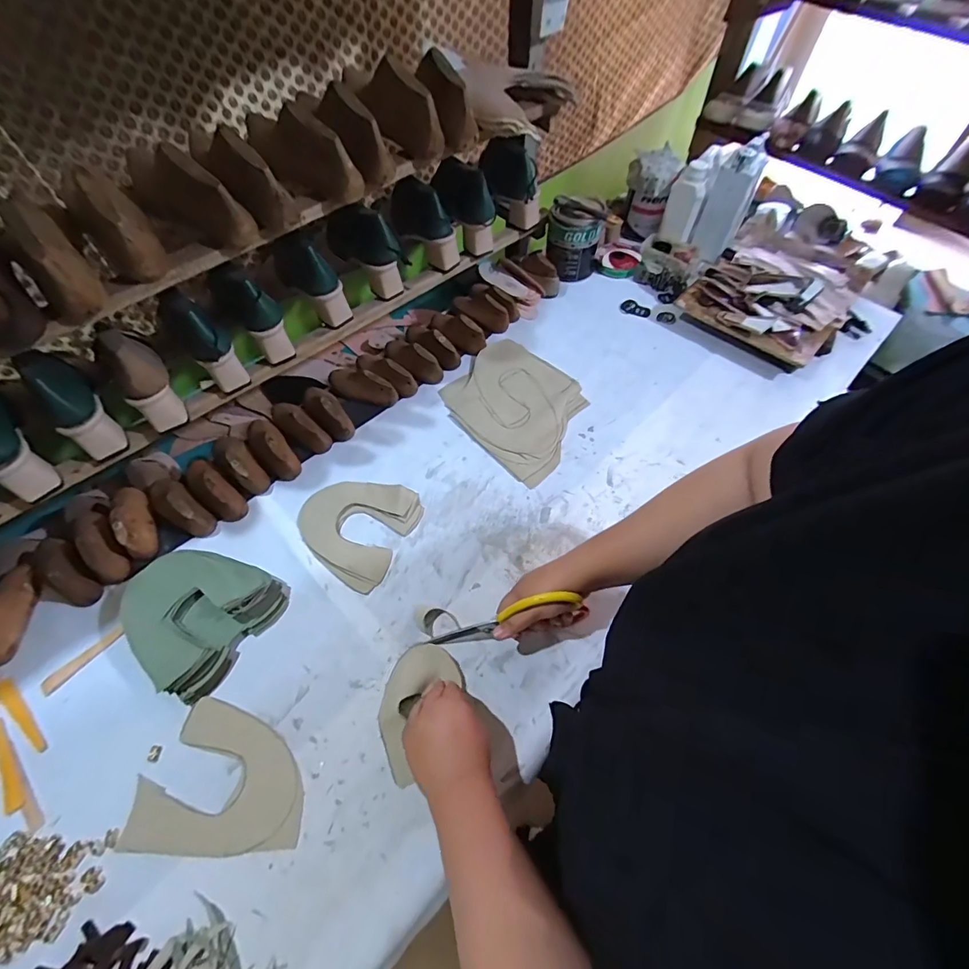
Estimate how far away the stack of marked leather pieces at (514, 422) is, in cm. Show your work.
Edges: (455, 379), (553, 471)
Physical span ≈ 23.9 cm
Span in pixels = √((553 − 455)² + (471 − 379)²) = 134 px
Focal length ≈ 450 px
Depth = focal length × physical span ÷ span in pixels = 450 × 23.9 ÷ 134 = 80.3 cm
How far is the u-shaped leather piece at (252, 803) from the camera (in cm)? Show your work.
Edges: (136, 786), (303, 786)
Physical span ≈ 19.7 cm
Span in pixels = 303 − 136 = 167 px
Depth = focal length × physical span ÷ span in pixels = 450 × 19.7 ÷ 167 = 53.1 cm
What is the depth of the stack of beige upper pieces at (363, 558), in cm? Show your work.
Edges: (403, 486), (342, 582)
Physical span ≈ 17.6 cm
Span in pixels = √((403 − 342)² + (582 − 486)²) = 114 px
Depth = focal length × physical span ÷ span in pixels = 450 × 17.6 ÷ 114 = 69.5 cm
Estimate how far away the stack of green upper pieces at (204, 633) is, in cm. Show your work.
Edges: (264, 570), (157, 691)
Physical span ≈ 21.7 cm
Span in pixels = √((264 − 157)² + (691 − 570)²) = 162 px
Depth = focal length × physical span ÷ span in pixels = 450 × 21.7 ÷ 162 = 60.3 cm
